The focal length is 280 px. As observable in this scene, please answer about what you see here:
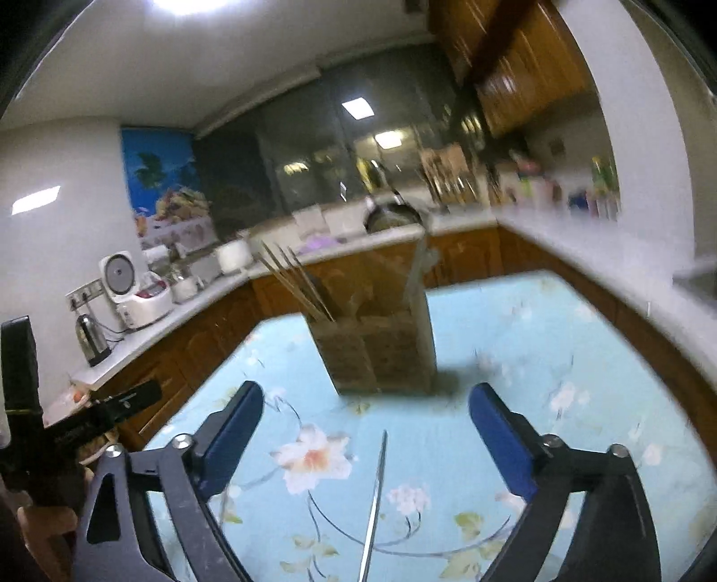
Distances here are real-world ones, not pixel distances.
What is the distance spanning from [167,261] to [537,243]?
6.707 feet

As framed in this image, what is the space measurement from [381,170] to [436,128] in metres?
0.629

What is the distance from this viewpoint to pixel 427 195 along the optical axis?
1.867 metres

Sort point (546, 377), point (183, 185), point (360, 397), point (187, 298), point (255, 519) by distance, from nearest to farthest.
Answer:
point (255, 519) < point (546, 377) < point (360, 397) < point (187, 298) < point (183, 185)

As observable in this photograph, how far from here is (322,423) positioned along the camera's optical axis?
335 mm

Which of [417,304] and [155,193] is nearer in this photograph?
[417,304]

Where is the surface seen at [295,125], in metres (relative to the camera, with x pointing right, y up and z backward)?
(-0.594, 1.591, -1.988)

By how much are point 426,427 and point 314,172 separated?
231.9 centimetres

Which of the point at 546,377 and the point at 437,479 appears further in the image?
the point at 546,377

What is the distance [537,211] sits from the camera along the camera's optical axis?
1.024 m

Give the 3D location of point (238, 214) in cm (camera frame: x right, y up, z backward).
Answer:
(-117.2, 86.3, -228.3)

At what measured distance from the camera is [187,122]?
1.747 m

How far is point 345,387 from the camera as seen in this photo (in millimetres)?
370

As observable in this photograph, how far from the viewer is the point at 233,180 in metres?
2.173

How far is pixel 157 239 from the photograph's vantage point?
155.8 centimetres

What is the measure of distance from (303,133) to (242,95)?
0.761 metres

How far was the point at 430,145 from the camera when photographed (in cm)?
197.0
